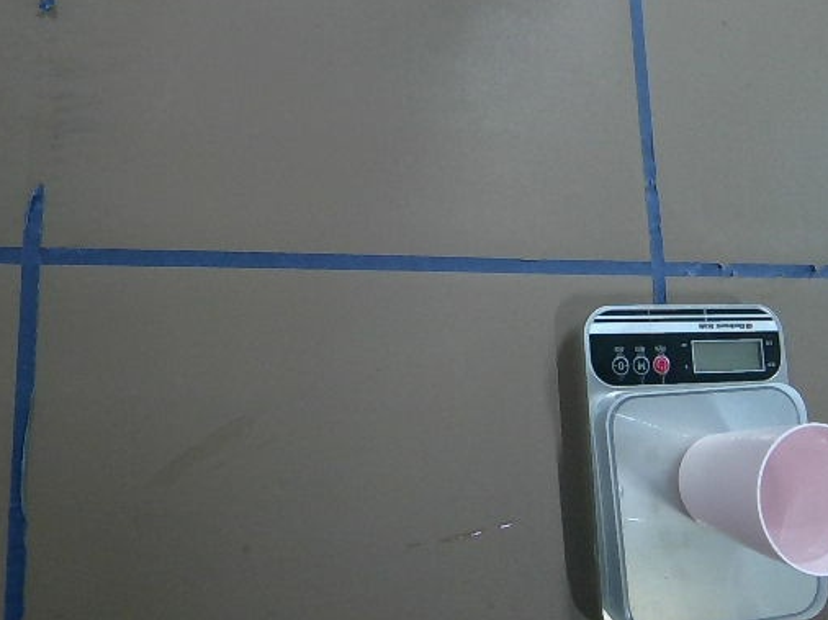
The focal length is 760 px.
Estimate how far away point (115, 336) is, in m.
0.437
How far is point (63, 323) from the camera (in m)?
0.432
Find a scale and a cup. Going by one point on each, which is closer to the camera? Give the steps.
Scale: pixel (679, 373), depth ≈ 49.4 cm
Cup: pixel (792, 491), depth ≈ 43.9 cm
Depths: 43.9 < 49.4
Closer to the camera: cup
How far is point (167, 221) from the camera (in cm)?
45.3
